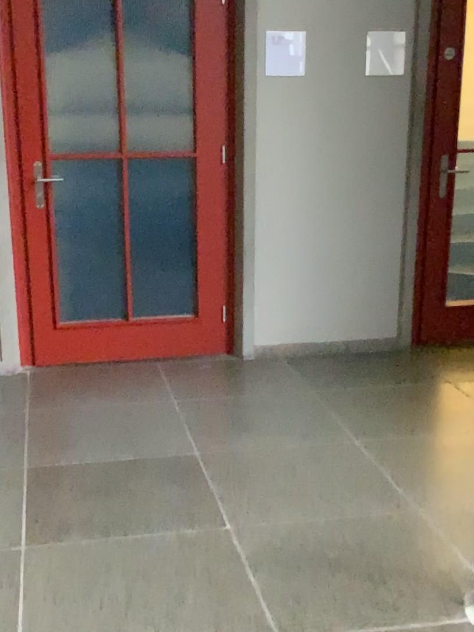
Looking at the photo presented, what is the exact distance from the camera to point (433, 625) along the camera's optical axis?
254cm

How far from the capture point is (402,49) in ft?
16.0

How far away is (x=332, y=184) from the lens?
4.97 meters

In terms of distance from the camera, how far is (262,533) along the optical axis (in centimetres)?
308

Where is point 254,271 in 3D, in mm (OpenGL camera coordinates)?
(94, 236, -4934)

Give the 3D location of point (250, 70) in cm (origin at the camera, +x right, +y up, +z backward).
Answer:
(7, 126, -476)

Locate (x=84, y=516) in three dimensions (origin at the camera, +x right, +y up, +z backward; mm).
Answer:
(-535, -702, -3188)

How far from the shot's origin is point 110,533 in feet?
10.1

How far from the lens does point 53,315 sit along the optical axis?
485cm

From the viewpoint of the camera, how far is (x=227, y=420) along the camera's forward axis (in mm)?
4119

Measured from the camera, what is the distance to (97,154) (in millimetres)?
4737

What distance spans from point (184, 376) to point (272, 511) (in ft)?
5.15

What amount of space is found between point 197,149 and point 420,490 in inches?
89.2

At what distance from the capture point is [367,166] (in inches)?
197

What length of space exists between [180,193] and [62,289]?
0.81m
